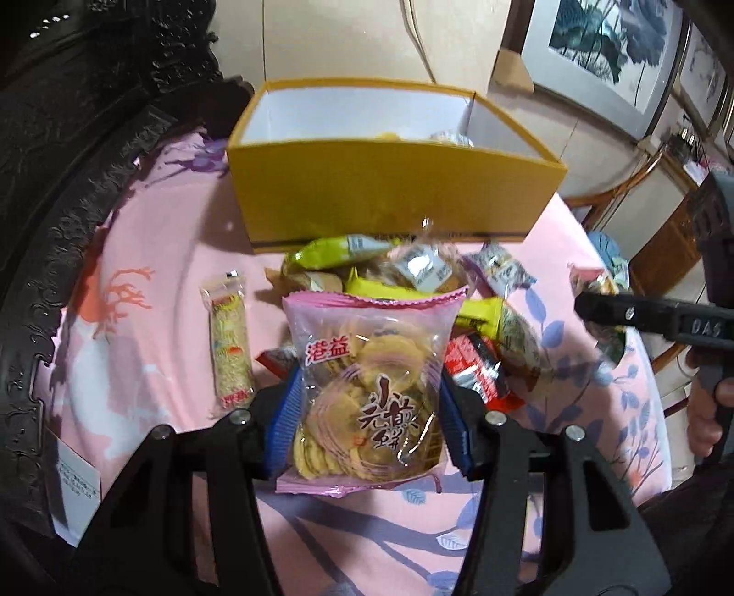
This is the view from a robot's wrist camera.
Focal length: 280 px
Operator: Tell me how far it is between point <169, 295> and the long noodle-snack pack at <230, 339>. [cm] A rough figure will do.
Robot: 11
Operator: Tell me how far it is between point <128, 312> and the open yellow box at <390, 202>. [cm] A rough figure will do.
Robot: 27
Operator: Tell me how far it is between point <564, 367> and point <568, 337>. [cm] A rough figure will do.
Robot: 4
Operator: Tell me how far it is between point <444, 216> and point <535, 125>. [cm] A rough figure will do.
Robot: 58
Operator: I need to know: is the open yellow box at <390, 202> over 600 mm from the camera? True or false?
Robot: false
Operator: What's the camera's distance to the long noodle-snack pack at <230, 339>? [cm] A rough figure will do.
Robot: 19
